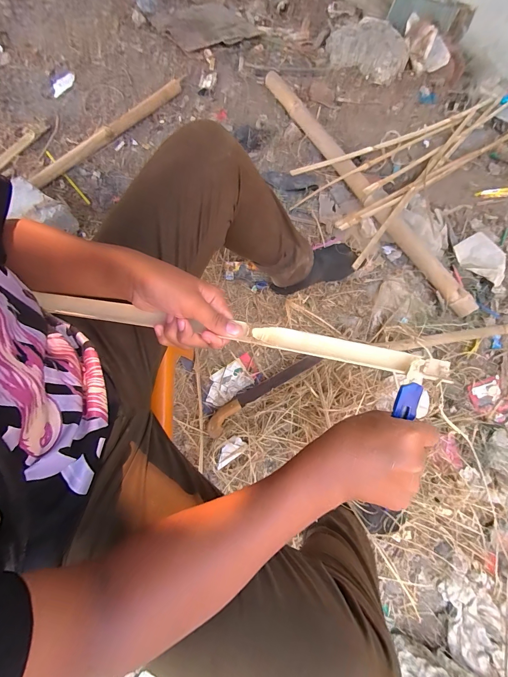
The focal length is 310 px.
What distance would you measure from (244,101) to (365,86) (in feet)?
1.377

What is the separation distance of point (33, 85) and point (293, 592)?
146.8cm

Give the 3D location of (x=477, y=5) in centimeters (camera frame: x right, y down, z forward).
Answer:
(71.6, -106.6, 99.3)

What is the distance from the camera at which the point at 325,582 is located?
0.989 ft

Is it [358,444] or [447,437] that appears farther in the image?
[447,437]

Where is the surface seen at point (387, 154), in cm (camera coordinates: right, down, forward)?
(40.4, -55.6, 93.8)

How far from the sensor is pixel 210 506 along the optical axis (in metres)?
0.288

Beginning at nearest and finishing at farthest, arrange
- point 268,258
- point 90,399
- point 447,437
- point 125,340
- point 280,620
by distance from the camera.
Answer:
point 280,620 → point 90,399 → point 125,340 → point 268,258 → point 447,437

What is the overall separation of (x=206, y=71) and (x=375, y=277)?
899mm

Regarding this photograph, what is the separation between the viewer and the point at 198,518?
278mm

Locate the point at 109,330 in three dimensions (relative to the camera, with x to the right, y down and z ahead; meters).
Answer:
(-0.191, -0.011, 0.411)

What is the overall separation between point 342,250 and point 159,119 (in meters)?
0.738

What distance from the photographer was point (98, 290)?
358mm

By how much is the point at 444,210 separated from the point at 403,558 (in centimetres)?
92.3

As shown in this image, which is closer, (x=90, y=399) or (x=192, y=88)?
(x=90, y=399)

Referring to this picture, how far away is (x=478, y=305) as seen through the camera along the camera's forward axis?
0.799 metres

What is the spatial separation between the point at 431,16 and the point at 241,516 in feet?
5.394

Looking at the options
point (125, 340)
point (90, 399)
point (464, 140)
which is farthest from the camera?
point (464, 140)

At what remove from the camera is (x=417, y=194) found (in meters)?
0.919

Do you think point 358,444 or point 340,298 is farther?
point 340,298

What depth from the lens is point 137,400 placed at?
1.362 feet

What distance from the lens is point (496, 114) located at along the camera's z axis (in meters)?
1.047

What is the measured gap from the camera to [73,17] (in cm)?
107.0
